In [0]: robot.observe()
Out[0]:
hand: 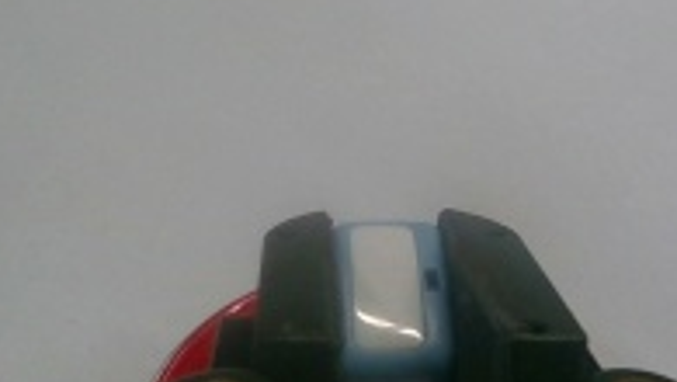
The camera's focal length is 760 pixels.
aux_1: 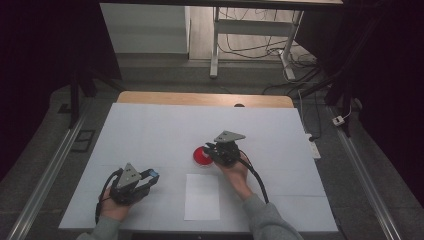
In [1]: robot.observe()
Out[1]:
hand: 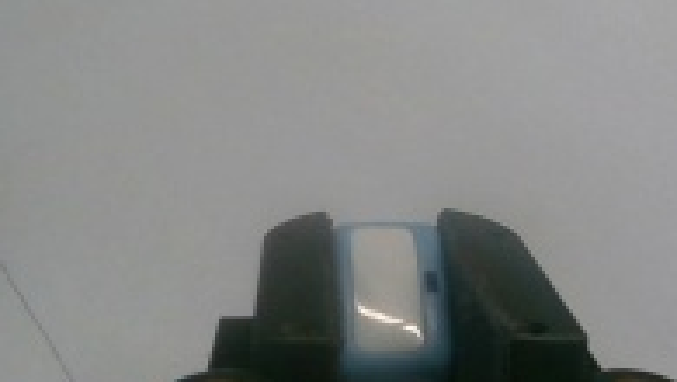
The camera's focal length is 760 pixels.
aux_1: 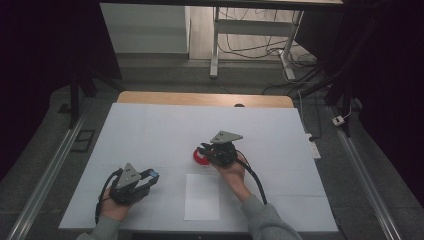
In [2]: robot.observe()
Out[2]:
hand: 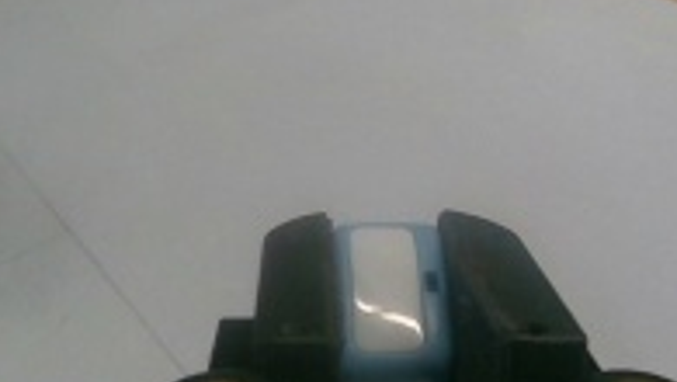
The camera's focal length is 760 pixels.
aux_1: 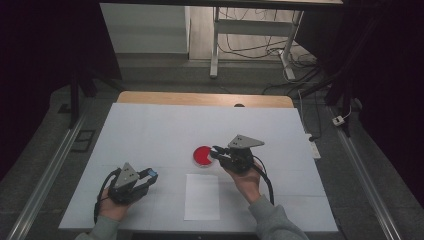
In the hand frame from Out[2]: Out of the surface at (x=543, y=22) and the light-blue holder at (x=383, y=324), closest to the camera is the light-blue holder at (x=383, y=324).
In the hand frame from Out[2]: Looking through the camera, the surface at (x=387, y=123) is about 31.7 cm away.
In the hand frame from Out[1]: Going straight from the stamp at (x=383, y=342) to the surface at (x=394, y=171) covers 14.0 cm.
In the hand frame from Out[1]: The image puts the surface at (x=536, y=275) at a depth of 8.6 cm.
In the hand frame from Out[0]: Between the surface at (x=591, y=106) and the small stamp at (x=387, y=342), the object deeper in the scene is the surface at (x=591, y=106).
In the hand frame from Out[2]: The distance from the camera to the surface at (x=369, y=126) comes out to 31.5 cm.
